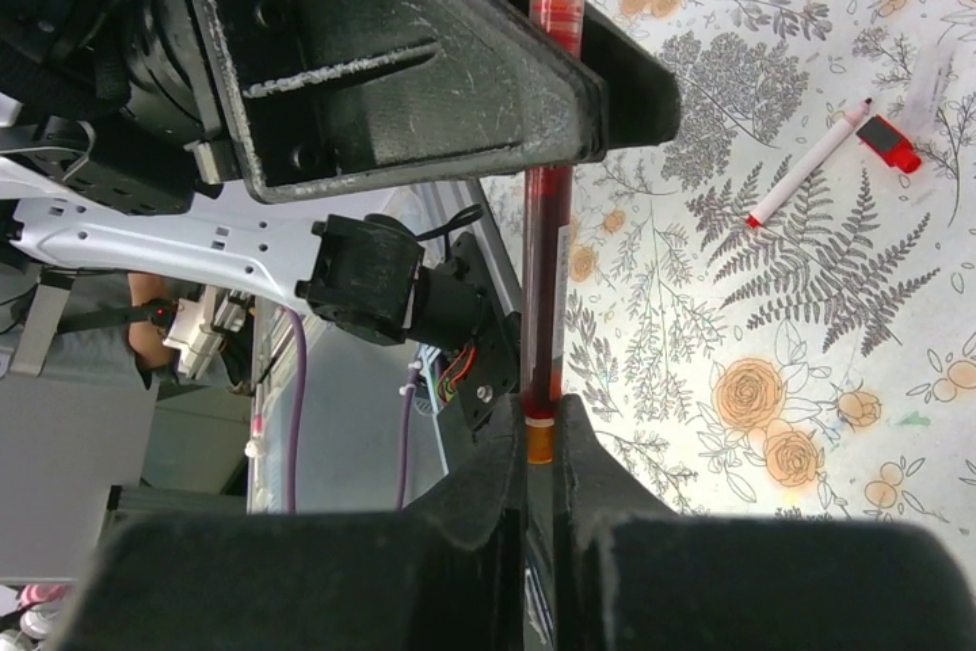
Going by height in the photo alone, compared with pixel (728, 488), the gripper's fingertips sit higher.
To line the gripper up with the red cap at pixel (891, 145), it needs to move 7 in right.
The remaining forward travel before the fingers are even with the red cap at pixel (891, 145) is 7 in.
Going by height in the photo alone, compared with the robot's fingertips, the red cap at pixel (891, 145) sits higher.
